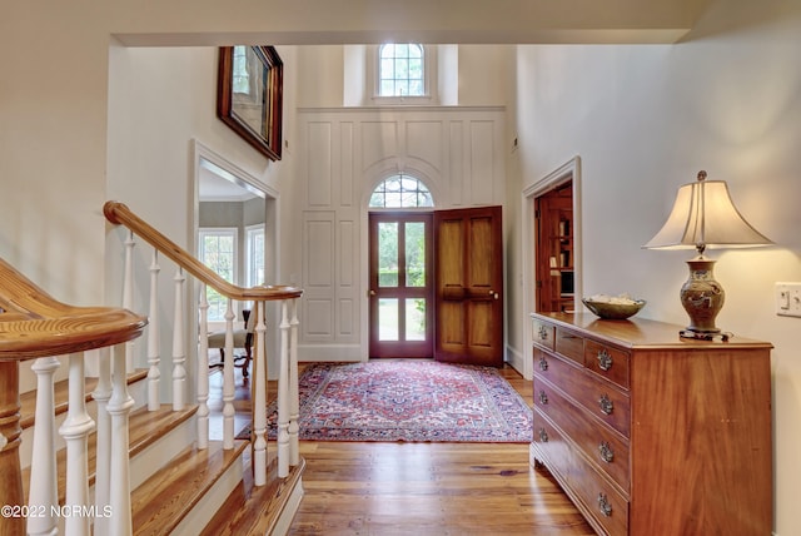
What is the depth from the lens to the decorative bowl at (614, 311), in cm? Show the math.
Edge pixels: (583, 303), (645, 304)
True span parallel to the image plane ≈ 32.1 cm
Span in the image = √((645 - 583)² + (304 - 303)²) = 62 px
Focal length ≈ 380 px
Distance = focal length · true span / span in the image = 380 · 32.1 / 62 = 196.7 cm
